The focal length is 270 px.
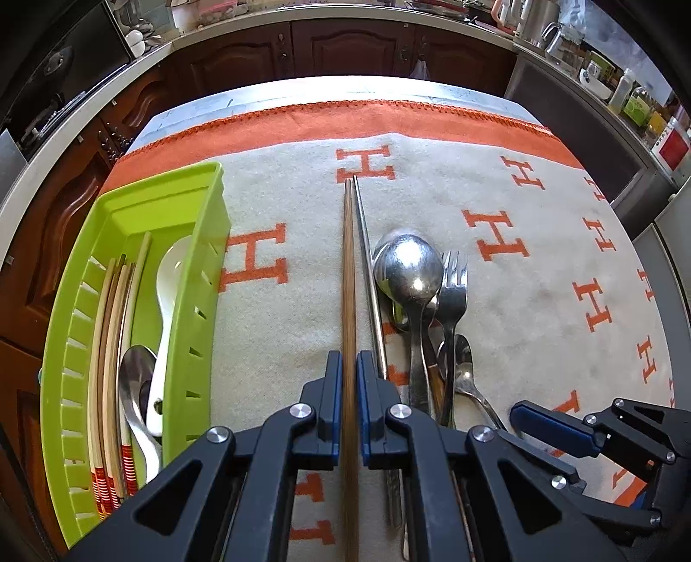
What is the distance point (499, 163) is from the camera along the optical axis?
21.2cm

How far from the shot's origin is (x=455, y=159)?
0.679ft

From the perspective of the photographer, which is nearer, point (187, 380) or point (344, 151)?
point (187, 380)

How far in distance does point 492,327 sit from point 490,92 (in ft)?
3.27

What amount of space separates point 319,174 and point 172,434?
19.1 cm

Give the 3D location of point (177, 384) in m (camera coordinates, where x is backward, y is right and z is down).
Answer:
(-0.086, -0.067, 0.036)

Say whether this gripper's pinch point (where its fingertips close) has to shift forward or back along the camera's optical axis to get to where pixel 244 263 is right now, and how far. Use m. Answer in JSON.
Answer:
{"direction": "forward", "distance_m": 0.025}

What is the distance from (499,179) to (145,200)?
0.29 metres

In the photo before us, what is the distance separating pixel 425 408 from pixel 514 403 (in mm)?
59

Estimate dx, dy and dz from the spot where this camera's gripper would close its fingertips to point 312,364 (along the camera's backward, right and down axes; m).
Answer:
(-0.001, -0.016, 0.001)

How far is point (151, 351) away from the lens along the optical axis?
117 mm

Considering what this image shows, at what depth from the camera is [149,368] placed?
0.364 ft

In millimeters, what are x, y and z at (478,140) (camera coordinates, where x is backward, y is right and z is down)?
(-228, 147, -167)

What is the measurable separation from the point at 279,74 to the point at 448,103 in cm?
59.6

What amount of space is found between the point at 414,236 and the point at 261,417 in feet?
0.45

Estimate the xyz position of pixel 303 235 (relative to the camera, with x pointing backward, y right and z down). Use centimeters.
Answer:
(-16.4, -2.6, -3.7)

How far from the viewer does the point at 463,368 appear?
0.12 metres

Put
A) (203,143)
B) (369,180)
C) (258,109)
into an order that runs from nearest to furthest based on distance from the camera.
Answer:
(369,180) < (203,143) < (258,109)

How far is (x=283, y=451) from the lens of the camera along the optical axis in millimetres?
62

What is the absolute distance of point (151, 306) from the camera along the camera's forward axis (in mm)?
139

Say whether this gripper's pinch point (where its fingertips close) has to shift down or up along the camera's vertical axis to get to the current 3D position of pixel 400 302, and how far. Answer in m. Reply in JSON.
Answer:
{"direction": "up", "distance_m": 0.030}

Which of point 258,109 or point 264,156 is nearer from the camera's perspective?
point 264,156

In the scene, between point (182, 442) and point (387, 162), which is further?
point (387, 162)

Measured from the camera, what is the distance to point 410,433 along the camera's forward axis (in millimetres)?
69

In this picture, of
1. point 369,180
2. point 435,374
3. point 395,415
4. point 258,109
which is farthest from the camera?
point 258,109

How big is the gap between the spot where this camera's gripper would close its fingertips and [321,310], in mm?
31

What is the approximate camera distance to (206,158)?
0.20m
